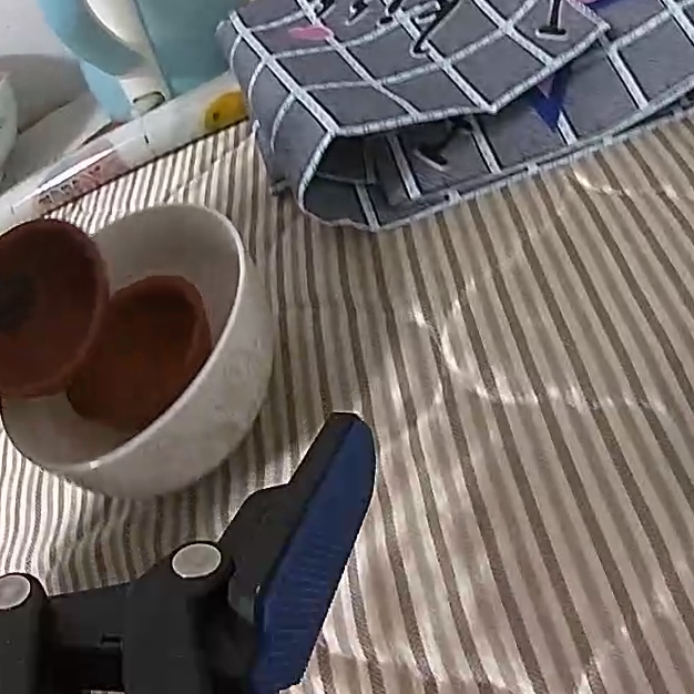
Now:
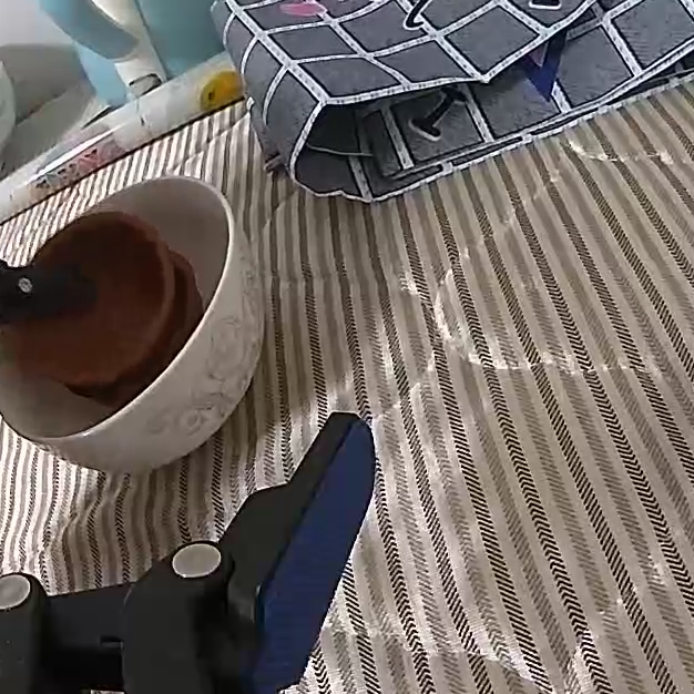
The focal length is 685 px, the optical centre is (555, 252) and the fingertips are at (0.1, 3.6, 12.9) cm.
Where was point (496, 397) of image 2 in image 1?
[503, 430]
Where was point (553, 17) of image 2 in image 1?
[560, 47]
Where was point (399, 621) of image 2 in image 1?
[409, 648]
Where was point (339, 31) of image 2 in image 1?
[346, 57]
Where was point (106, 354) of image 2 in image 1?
[113, 377]
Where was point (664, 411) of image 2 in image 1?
[669, 446]
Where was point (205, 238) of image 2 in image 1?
[212, 266]
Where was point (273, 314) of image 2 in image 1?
[280, 341]
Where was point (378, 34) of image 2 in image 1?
[385, 61]
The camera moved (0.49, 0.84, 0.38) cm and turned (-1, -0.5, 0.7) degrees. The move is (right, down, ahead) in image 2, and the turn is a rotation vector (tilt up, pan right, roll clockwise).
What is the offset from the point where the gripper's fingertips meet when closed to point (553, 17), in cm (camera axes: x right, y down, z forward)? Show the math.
In image 1: (560, 47)
Lens distortion: too large to triangulate
Estimated depth ≈ 32.1 cm
Right of the camera ≈ -0.1 cm
Down from the camera ≈ -11.5 cm
From the fingertips = (right, down, depth) - fingertips = (-0.1, -11.5, 32.1) - (0.1, 3.6, 12.9) = (-0.2, -15.1, 19.2) cm
Is that point where the fingertips would close? no
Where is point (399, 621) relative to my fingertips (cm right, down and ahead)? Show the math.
In image 1: (409, 648)
Lens distortion: noticeable, but triangulation still works here
Corrected for the turn = (409, 648) rotated by (1, 0.5, -0.7) degrees = (421, 633)
Disparity in x = 421 - 399 = 22 px
Pixels from centre = 421 - 555 = -134 px
Depth = (focal length · move right - pixels from centre · move ahead) / disparity = (685 · 0.49 - (-134) · 0.38) / 22 = (335.65 - (-50.92)) / 22 = 386.57 / 22 = 17.6 cm
Right of the camera ≈ -4.6 cm
Down from the camera ≈ 10.8 cm
From the fingertips = (right, down, depth) - fingertips = (-4.6, 10.8, 17.6) - (0.1, 3.6, 12.9) = (-4.7, 7.2, 4.7) cm
Is that point where the fingertips would close? no
